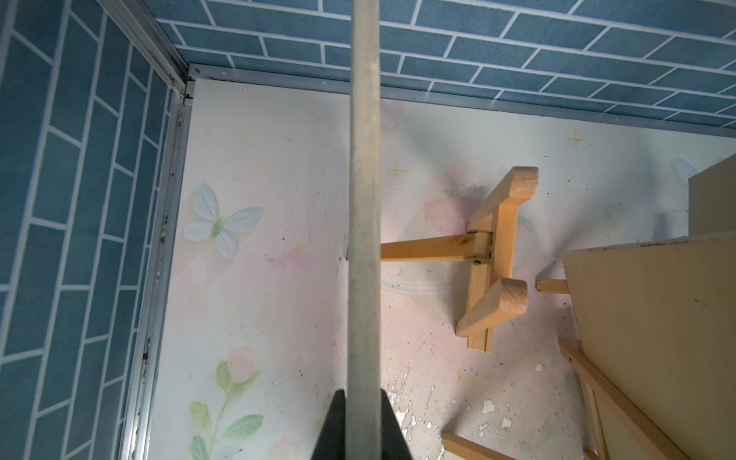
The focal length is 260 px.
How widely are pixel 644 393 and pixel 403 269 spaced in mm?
276

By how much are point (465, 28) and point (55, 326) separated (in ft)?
1.985

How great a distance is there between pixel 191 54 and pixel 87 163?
0.238m

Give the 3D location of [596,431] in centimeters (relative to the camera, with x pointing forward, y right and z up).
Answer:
(35.6, 33.0, -23.9)

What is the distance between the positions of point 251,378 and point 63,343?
0.214 m

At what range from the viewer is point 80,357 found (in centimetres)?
31.7

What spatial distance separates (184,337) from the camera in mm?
374

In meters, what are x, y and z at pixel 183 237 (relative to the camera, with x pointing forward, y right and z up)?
(0.390, -0.266, 0.013)

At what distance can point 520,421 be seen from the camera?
15.58 inches

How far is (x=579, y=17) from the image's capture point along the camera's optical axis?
32.5 cm

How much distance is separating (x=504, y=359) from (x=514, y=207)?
0.927 feet

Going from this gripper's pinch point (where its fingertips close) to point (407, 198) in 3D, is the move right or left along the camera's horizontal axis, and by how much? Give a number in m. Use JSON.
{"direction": "right", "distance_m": 0.078}

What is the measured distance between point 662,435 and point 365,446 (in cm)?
33.3

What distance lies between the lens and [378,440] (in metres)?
0.065

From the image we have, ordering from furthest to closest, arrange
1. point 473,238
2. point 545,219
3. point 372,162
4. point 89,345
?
point 545,219, point 89,345, point 473,238, point 372,162

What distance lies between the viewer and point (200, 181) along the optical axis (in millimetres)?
402

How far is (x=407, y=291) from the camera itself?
398 mm

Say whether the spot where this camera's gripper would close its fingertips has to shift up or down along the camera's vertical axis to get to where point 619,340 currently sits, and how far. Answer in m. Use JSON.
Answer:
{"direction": "down", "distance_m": 0.041}

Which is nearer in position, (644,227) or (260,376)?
(260,376)

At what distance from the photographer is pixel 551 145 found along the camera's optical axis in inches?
17.87

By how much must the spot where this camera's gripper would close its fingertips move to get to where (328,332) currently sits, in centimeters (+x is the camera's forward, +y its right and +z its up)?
(28.7, -4.6, -7.0)

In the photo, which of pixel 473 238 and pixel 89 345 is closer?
pixel 473 238

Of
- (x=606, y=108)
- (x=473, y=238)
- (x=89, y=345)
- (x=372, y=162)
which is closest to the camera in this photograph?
(x=372, y=162)

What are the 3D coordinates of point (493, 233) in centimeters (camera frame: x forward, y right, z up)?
(22.7, 11.8, 1.1)

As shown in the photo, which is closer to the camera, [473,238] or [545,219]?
[473,238]

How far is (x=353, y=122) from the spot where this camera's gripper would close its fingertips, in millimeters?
87

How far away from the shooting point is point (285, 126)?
0.421 meters
